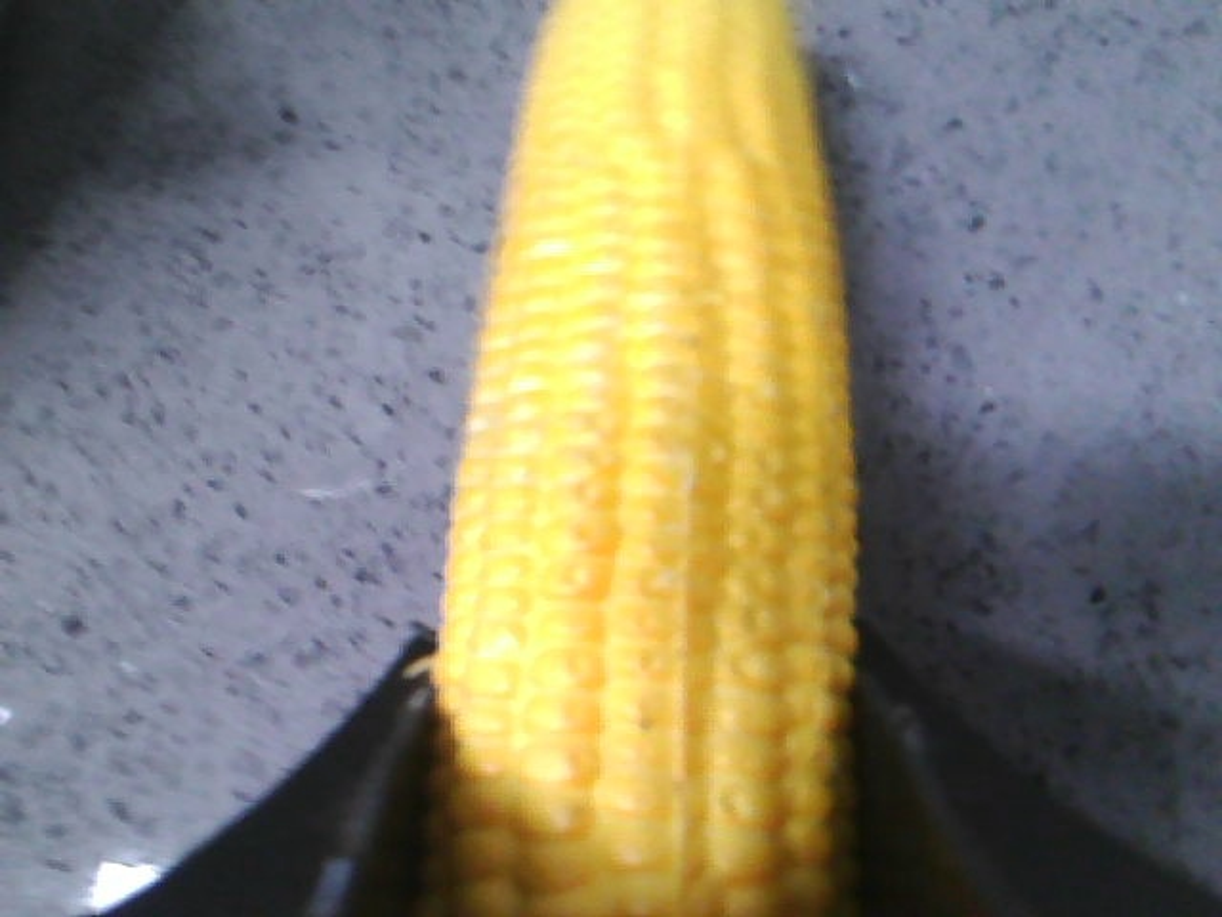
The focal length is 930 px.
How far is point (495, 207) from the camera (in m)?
0.17
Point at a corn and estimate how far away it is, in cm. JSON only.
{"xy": [652, 640], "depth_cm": 8.1}
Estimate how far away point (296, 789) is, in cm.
7.4
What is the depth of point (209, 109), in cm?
18.2
